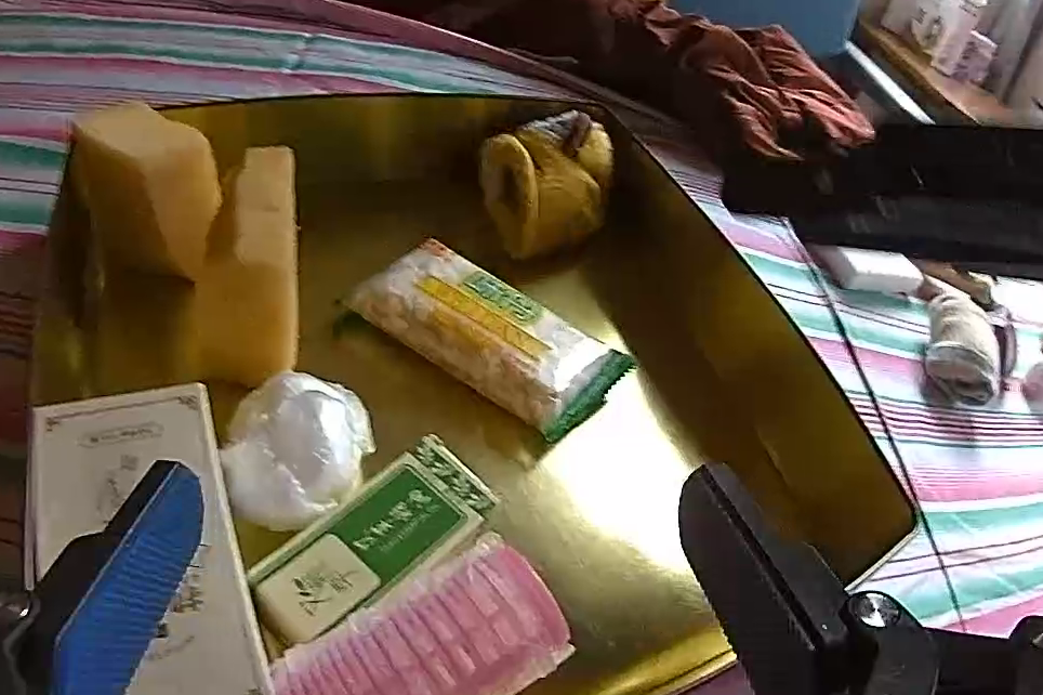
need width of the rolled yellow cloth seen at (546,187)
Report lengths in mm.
69
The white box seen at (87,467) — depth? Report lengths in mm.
147
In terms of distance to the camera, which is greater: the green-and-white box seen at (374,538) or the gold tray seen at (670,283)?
gold tray
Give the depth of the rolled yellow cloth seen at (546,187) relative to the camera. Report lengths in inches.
12.0
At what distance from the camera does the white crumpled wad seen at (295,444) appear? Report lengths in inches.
7.0
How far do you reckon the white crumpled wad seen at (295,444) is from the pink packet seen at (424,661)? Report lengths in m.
0.075
